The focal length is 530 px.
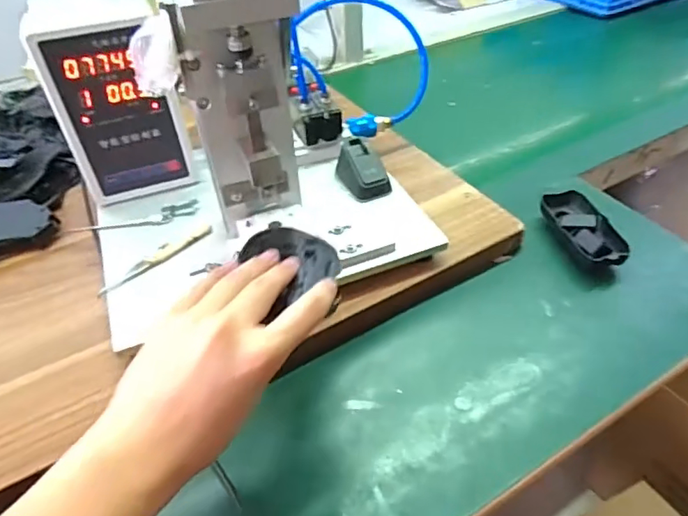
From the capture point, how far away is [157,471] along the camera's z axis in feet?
0.905

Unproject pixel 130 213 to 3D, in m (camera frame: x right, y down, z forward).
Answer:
(-0.228, -0.048, 0.584)

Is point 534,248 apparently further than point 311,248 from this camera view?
Yes

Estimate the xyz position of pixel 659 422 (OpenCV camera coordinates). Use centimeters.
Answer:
(52.8, 27.4, 86.8)

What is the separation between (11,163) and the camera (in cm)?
67.4

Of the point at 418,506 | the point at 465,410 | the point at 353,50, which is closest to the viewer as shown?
the point at 418,506

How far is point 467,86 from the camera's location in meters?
1.286

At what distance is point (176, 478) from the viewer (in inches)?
11.26

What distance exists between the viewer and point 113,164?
551mm

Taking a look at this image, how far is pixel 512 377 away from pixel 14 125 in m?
0.715

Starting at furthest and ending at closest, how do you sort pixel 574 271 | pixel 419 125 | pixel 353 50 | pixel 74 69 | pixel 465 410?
1. pixel 419 125
2. pixel 353 50
3. pixel 574 271
4. pixel 74 69
5. pixel 465 410

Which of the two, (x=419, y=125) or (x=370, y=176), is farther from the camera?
(x=419, y=125)

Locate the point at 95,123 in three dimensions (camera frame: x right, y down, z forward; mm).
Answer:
(-236, -128, 519)

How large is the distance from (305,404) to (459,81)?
1.046 metres

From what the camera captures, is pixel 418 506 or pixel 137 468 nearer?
pixel 137 468

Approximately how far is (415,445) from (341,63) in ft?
2.416

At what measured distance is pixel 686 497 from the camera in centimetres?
86.0

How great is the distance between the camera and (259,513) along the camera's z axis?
38.4 cm

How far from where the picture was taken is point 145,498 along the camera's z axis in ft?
0.897

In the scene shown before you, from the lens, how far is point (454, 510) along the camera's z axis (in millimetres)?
374

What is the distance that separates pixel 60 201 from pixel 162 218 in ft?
0.512

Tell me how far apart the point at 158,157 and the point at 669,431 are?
0.877 meters

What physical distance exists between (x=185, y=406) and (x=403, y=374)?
0.223 meters
